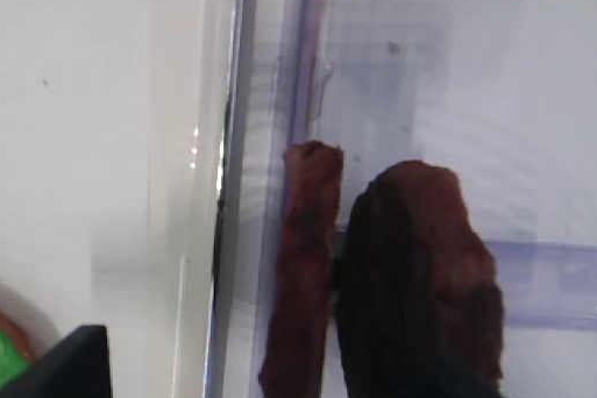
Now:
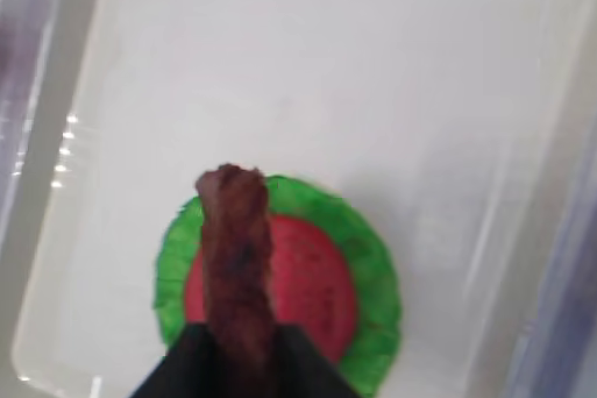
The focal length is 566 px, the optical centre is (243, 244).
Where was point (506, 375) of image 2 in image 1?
out of view
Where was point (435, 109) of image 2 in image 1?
[34, 129]
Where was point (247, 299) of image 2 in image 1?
moved
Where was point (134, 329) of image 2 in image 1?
out of view
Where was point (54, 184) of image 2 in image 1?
out of view
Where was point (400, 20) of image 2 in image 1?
out of view
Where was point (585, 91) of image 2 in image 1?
[209, 68]
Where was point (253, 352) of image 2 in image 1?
moved
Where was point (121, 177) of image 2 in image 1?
out of view
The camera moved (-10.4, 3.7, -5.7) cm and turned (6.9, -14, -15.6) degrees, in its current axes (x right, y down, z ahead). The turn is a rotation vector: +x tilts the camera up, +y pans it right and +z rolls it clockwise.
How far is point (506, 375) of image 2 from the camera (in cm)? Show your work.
In image 1: out of view, so can't triangulate
Estimated depth ≈ 27.4 cm
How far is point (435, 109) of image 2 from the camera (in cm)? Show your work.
In image 1: (34, 129)
Lens distortion: small
With the camera's turn undone = (34, 129) rotated by (-6.9, 14, 15.6) degrees = (208, 172)
Disparity in x = 208 - 435 = -227 px
Pixels from centre = 208 - 243 = -35 px
Depth = (focal length * move right - pixels from centre * move ahead) / disparity = (566 * (-10.4) - (-35) * (-5.7)) / (-227) = (-5886.4 - 199.5) / (-227) = -6085.9 / (-227) = 26.8 cm
